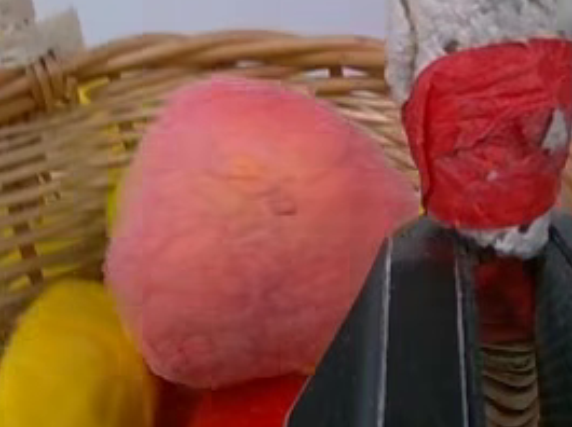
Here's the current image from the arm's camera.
1. Using a camera frame where z increases straight out from the lens, is the z value of the fruit at x=262, y=203 smaller than that of the red tape?
No.
2. Is it false that the fruit at x=262, y=203 is closer to the camera than the red tape?
Yes.
3. For the red tape to have a smaller x coordinate than the fruit at x=262, y=203, which way must the x-axis increase across the image: right or left?
Left.
4. A horizontal scan of the image sees the fruit at x=262, y=203 before the red tape. At which edge, left or right, does the scan finish?
Right.
